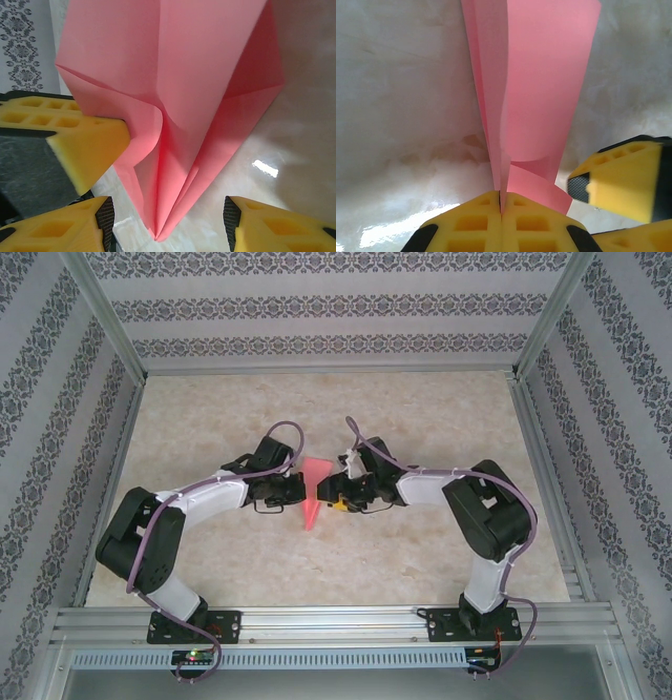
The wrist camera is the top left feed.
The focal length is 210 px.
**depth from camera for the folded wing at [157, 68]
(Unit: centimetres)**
10.3 cm.

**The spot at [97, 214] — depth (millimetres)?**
75 mm.

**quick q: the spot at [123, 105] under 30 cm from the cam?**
Yep.

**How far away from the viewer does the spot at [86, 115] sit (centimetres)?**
10.9 cm.

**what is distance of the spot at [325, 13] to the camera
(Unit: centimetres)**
7.0 cm.

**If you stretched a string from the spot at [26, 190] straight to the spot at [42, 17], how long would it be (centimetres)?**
55.5 cm.

